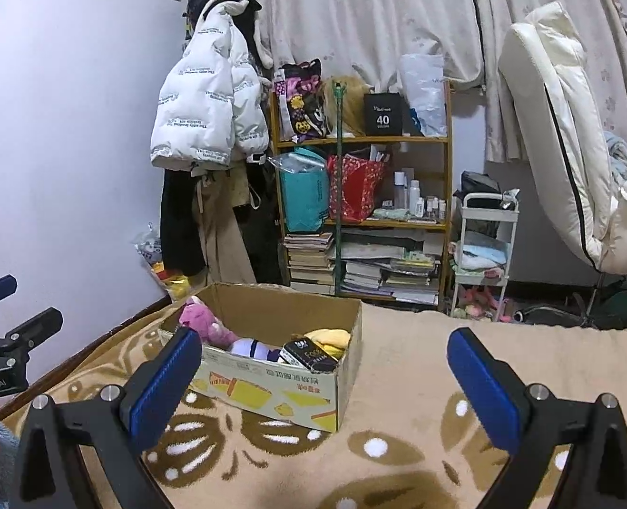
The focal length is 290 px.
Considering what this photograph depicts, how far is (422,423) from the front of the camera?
304mm

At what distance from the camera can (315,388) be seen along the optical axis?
279mm

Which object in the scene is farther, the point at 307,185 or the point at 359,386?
the point at 307,185

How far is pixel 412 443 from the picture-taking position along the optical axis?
0.918 ft

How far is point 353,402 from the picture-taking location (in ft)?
1.159

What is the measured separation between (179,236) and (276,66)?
883 mm

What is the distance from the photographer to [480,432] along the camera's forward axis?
26.6 centimetres

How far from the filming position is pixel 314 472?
0.850ft

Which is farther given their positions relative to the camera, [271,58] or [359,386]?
[271,58]

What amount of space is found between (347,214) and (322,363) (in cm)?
86.5

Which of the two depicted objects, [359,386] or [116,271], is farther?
[116,271]

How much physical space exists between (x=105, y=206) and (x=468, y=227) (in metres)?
1.517

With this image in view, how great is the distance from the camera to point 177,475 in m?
0.243

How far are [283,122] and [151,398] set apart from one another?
3.778ft

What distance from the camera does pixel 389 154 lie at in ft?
3.568

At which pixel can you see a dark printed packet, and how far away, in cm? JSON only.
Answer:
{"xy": [309, 355], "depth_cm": 31.4}

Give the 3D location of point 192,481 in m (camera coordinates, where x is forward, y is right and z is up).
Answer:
(0.239, -0.140, -0.259)

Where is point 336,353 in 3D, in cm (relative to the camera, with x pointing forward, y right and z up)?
(35.3, 2.8, -12.4)
